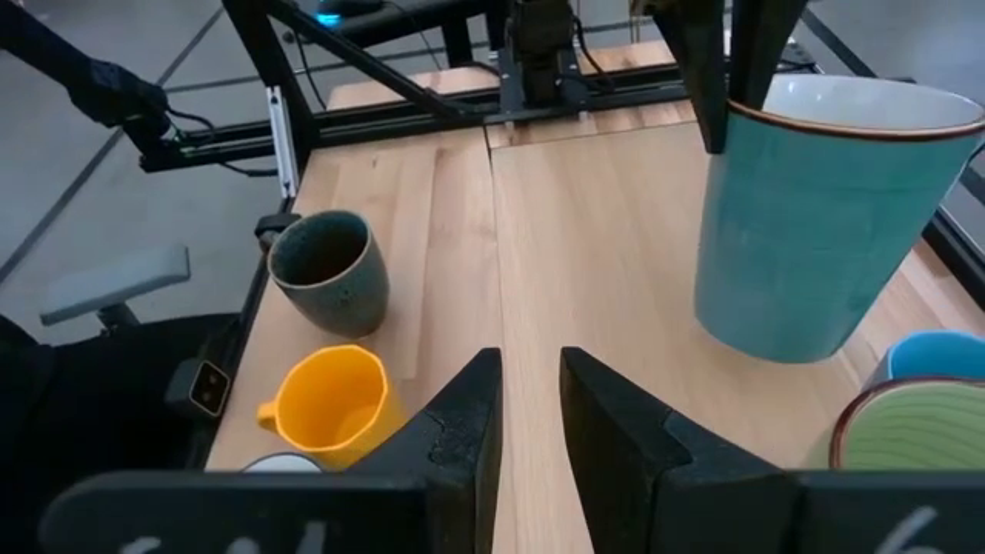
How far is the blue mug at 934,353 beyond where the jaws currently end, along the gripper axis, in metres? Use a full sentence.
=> The remaining forward travel before the fingers are even with the blue mug at 934,353 is 0.219 metres.
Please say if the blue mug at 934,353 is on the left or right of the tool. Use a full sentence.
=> Horizontally, the blue mug at 934,353 is offset from the gripper to the right.
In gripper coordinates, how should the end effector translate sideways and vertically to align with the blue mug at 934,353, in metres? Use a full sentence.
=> To center the blue mug at 934,353 on the tool axis, the gripper moves 0.310 metres to the right and 0.118 metres down.
